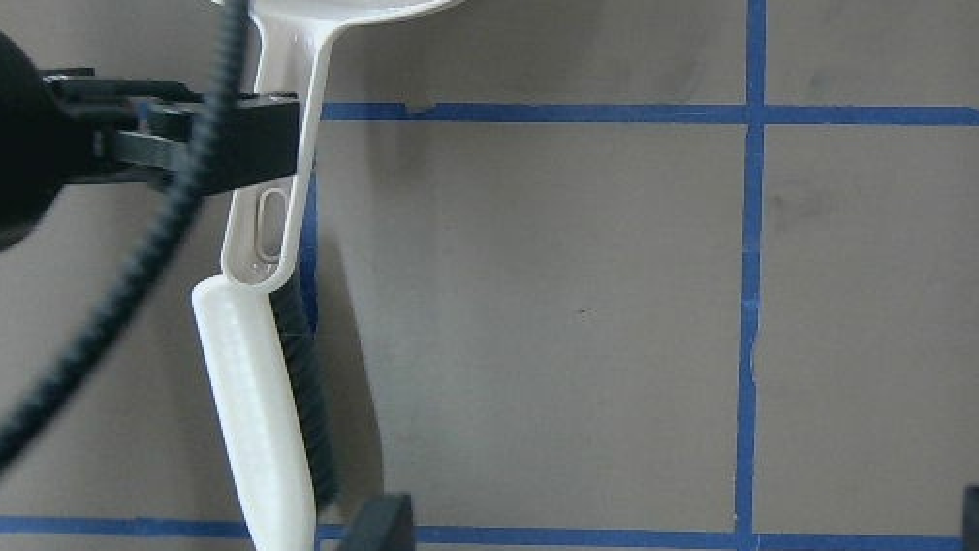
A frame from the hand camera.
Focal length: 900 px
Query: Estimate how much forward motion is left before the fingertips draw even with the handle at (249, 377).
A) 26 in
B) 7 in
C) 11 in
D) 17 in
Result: C
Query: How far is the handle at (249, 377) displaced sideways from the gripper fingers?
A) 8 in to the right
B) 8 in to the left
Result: B
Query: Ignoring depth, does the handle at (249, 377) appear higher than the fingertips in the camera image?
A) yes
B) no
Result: A
